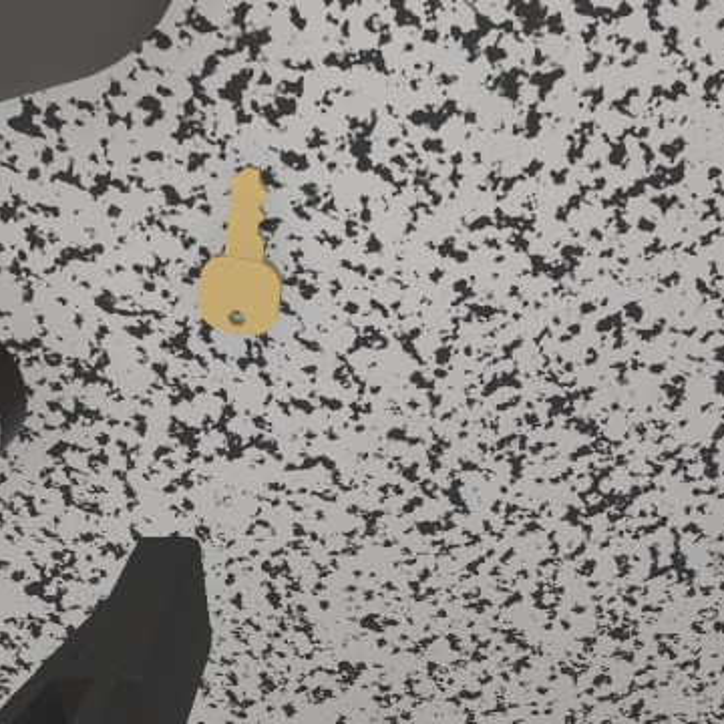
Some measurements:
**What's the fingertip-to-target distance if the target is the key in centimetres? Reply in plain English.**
Around 10.2 cm, I'd say.

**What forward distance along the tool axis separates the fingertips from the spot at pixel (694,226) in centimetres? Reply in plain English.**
The spot at pixel (694,226): 9.0 cm.

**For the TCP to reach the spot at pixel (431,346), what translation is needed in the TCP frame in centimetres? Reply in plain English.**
The fingertips need to go 0.6 cm left, 0.1 cm up and 9.0 cm forward.

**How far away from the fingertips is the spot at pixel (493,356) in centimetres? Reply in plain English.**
Around 9.1 cm to the spot at pixel (493,356).

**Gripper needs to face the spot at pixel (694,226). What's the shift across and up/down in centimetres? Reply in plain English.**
Adjust 5.5 cm right and 3.2 cm up.

